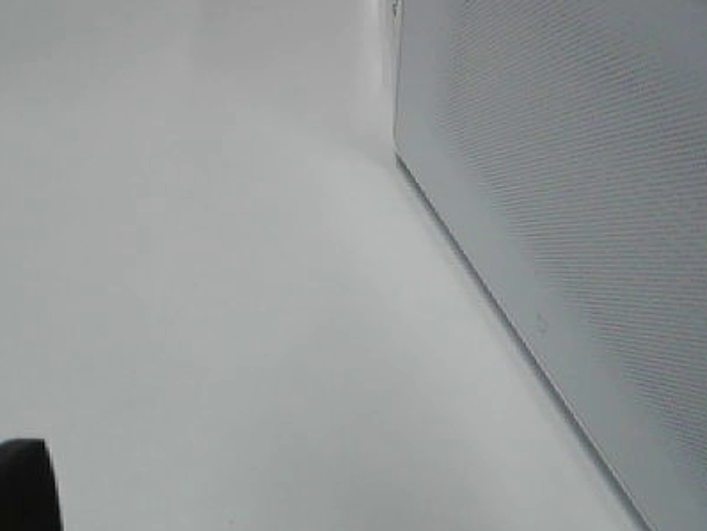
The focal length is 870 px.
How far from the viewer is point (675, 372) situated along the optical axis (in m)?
0.28

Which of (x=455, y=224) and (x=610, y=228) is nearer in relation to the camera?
(x=610, y=228)

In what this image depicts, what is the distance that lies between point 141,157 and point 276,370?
158 millimetres

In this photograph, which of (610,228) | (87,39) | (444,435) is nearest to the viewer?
(610,228)

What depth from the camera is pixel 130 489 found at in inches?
13.48

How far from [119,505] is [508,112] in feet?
0.69

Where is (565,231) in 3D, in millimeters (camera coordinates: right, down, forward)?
(78, -12, 318)

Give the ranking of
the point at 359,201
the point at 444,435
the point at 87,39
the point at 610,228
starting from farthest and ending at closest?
the point at 87,39 → the point at 359,201 → the point at 444,435 → the point at 610,228

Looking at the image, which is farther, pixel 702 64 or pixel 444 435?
pixel 444 435

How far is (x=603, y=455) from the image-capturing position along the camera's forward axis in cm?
34.4

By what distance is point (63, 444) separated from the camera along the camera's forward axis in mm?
356

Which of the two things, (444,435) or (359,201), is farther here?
(359,201)

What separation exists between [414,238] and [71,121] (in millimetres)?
203

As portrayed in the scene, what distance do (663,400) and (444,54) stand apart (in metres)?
0.17

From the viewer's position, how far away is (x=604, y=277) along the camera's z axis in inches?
11.86

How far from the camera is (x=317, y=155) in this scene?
472 mm

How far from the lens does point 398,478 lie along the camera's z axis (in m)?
0.34

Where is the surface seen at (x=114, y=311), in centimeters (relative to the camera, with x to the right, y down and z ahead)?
(-10.6, 2.1, 40.3)

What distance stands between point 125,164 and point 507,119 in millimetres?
221

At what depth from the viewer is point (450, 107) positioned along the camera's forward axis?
0.39m

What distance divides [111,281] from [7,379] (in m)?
0.06

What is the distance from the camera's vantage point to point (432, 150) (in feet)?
1.38

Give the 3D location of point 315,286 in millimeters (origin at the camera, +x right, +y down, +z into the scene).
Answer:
(-18, 10, 411)
